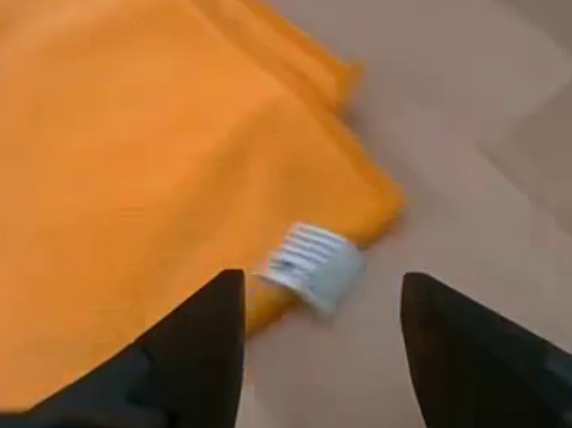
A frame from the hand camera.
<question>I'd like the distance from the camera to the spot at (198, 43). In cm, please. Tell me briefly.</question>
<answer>That's 21.3cm.</answer>
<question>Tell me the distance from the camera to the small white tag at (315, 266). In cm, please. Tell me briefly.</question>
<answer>I'd estimate 16.4cm.</answer>
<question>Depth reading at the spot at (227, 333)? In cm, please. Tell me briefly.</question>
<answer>That's 7.6cm.</answer>
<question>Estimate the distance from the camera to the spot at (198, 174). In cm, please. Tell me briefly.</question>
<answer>Its depth is about 18.7cm.</answer>
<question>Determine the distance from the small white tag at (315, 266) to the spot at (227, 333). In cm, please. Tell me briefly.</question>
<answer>roughly 9.0cm</answer>
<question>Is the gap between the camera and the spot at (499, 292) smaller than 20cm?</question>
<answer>yep</answer>
